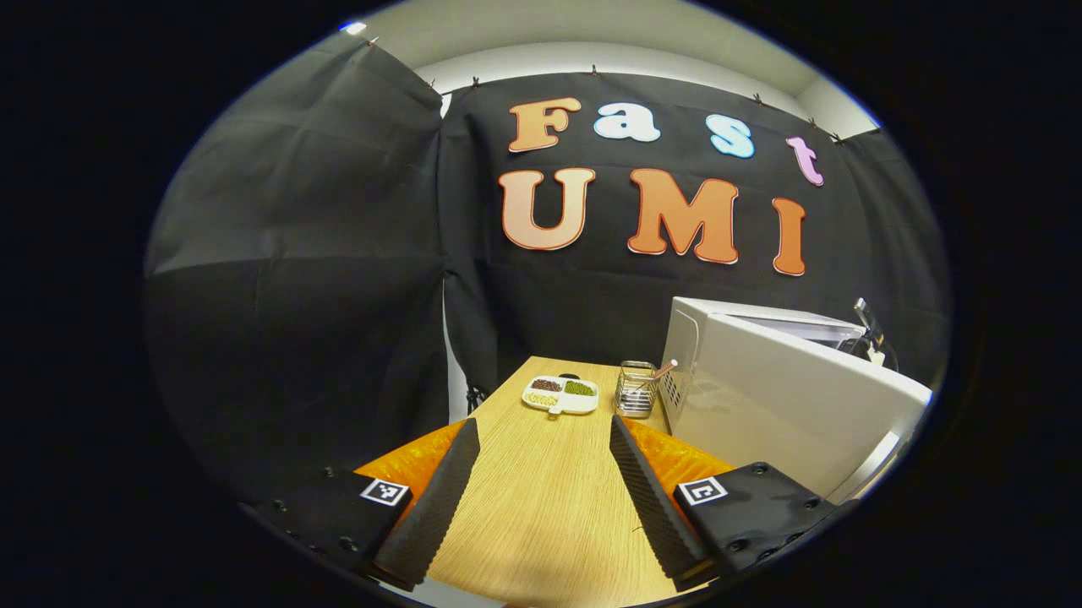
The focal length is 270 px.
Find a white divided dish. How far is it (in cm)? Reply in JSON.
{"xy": [576, 404], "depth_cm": 50.3}
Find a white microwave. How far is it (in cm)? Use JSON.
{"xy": [734, 387], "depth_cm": 24.5}
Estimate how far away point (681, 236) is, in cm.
70.4
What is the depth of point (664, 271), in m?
0.736
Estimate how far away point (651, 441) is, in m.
0.109
